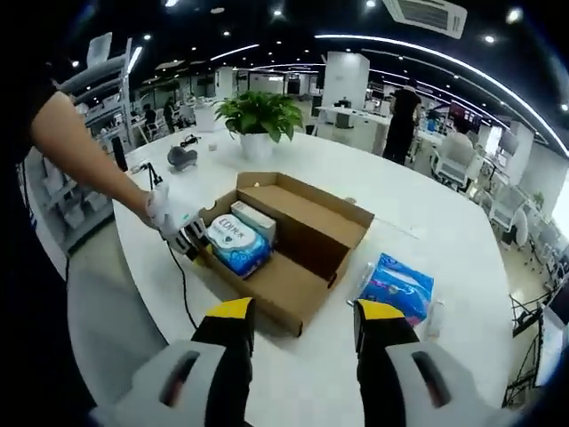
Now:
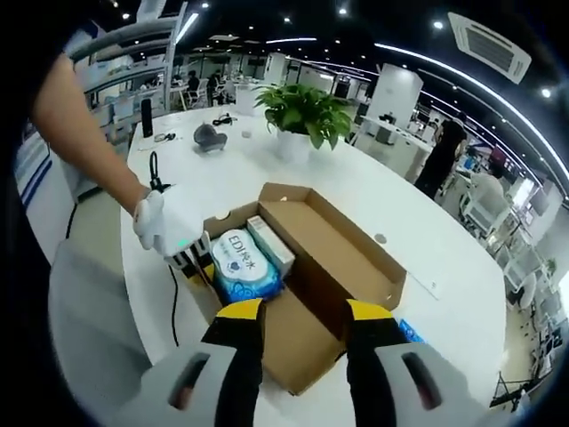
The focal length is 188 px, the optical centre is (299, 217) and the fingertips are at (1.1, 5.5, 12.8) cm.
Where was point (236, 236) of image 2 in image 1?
[225, 218]
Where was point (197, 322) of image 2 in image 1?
[207, 299]
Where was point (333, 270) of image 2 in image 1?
[309, 222]
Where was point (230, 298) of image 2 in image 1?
[230, 264]
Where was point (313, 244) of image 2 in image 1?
[288, 209]
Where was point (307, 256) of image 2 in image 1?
[286, 218]
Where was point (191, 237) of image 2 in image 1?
[192, 213]
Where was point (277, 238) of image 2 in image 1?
[257, 212]
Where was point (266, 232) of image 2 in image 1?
[248, 210]
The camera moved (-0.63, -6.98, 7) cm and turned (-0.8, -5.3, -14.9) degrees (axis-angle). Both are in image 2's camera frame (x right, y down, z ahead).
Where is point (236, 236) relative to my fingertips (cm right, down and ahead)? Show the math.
Match in image 1: (225, 218)
Lens distortion: small
With the camera's turn undone = (225, 218) rotated by (0.8, 5.3, 14.9) degrees = (247, 199)
Shift in y = 199 - 236 = -37 px
Pixels from centre = 199 - 217 = -18 px
Depth = (focal length · move down - pixels from centre · move ahead) / shift = (188 · (-6.98) - (-18) · 7) / (-37) = (-1312.24 - (-126)) / (-37) = -1186.24 / (-37) = 32.1 cm
Right of the camera ≈ -11.1 cm
Down from the camera ≈ 3.3 cm
Offset = (right, down, depth) - fingertips = (-11.1, 3.3, 32.1) - (1.1, 5.5, 12.8) = (-12.2, -2.2, 19.3) cm
Would closing now pinch that exact spot? no
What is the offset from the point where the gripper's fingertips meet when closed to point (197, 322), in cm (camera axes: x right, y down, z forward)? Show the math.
Match in image 1: (207, 299)
Lens distortion: too large to triangulate
Depth ≈ 23.6 cm
Right of the camera ≈ -16.4 cm
Down from the camera ≈ 17.0 cm
Offset = (right, down, depth) - fingertips = (-16.4, 17.0, 23.6) - (1.1, 5.5, 12.8) = (-17.5, 11.5, 10.8) cm
Would closing now pinch that exact spot? no
